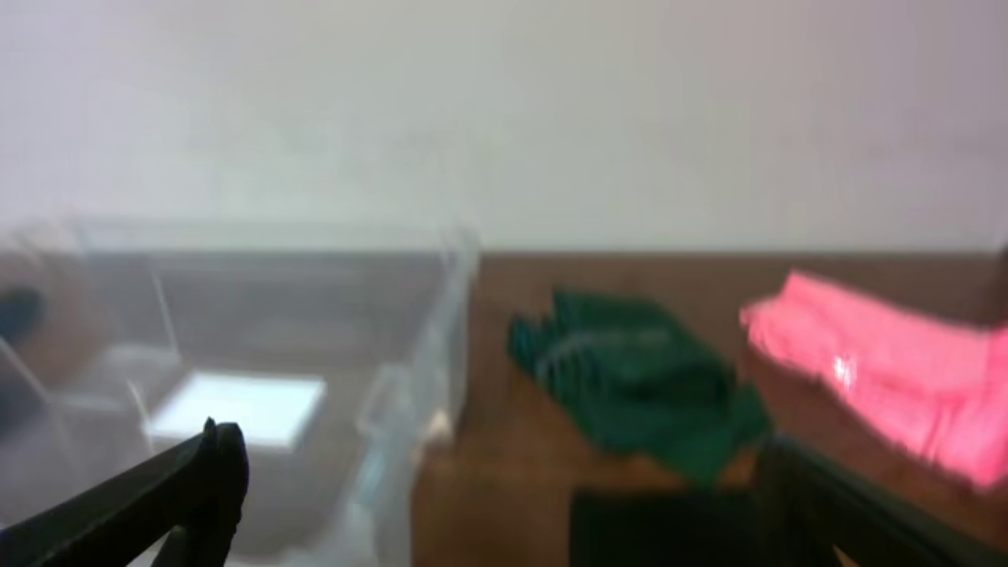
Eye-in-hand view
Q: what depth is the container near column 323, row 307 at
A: In camera coordinates, the container near column 323, row 307 has a depth of 42.0 cm.
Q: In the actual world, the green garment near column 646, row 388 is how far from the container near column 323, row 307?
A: The estimated distance from the container near column 323, row 307 to the green garment near column 646, row 388 is 26.1 cm.
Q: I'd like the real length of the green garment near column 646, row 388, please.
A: Taking its longest dimension, the green garment near column 646, row 388 measures about 18.0 cm.
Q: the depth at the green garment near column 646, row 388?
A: The range from the camera to the green garment near column 646, row 388 is 36.4 cm.
